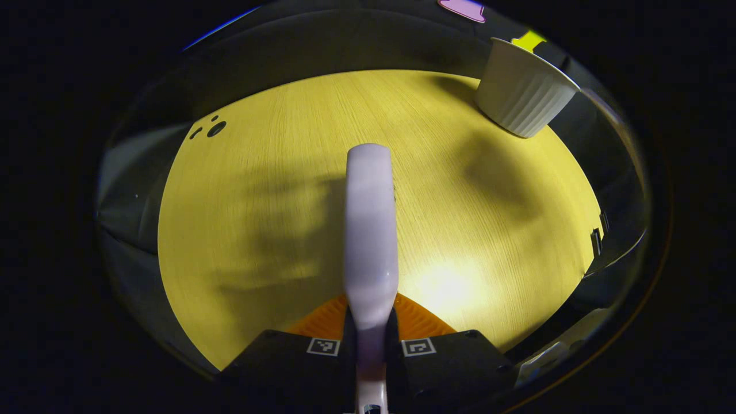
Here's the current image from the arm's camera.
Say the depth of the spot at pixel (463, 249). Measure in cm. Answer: 19.2cm or so.
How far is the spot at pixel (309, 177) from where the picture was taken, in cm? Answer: That's 21.9cm.
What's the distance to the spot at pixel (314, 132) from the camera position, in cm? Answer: Its depth is about 24.9cm.
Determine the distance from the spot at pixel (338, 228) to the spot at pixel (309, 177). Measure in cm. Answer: roughly 8.3cm
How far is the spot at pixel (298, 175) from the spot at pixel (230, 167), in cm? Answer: Close to 13.3cm.
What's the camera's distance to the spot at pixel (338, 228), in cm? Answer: Depth: 19.7cm.
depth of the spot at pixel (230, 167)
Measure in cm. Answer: It's roughly 22.6cm from the lens.
